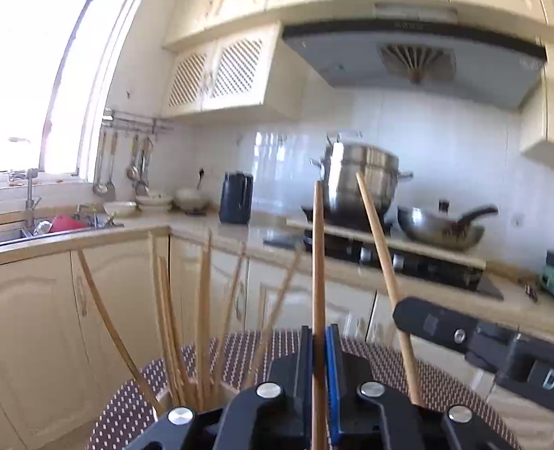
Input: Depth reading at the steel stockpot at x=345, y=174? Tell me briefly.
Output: About 36.2 inches from the camera.
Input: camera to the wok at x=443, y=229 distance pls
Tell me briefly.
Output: Somewhere near 28.6 inches.
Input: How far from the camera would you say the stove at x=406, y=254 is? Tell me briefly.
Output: Close to 31.1 inches.
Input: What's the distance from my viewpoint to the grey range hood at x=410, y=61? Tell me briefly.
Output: 34.0 inches.
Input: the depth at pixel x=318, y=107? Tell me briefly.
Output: It's roughly 53.7 inches from the lens.
